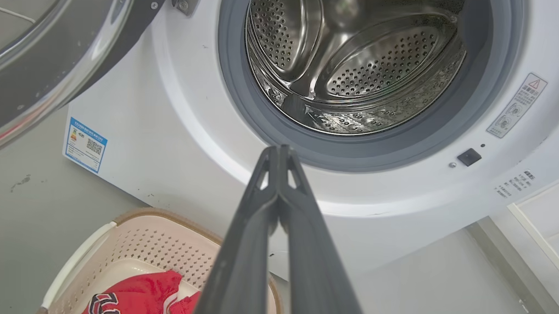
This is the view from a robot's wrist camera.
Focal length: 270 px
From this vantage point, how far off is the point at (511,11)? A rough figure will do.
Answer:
25 cm or so.
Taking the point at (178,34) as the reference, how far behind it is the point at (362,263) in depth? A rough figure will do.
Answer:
Estimated 19 cm.
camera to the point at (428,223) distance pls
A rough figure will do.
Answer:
Maybe 43 cm.
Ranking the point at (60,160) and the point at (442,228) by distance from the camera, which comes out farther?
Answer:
My answer is the point at (60,160).
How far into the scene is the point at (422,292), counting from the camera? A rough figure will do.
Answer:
It's 92 cm away.
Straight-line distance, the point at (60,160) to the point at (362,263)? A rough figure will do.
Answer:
They're about 62 cm apart.
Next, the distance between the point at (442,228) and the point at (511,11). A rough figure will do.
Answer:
It comes to 32 cm.
